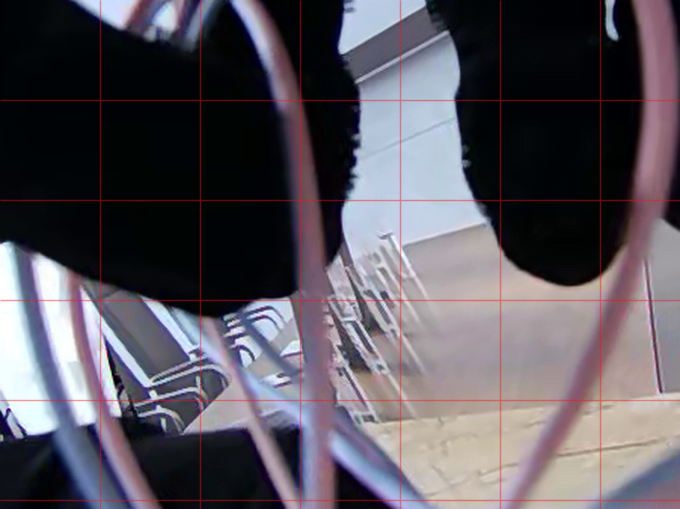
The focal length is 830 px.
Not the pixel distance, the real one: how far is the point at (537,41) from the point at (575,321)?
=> 54.3 cm
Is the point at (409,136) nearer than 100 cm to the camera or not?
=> Yes
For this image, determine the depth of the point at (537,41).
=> 8.6 cm
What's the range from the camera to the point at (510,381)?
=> 68.3 cm
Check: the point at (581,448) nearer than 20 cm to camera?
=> No
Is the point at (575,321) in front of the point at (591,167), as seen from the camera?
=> No
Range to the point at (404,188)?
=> 69.6 cm
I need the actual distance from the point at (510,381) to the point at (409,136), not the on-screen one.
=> 21.9 cm
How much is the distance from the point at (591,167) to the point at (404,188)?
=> 61.4 cm
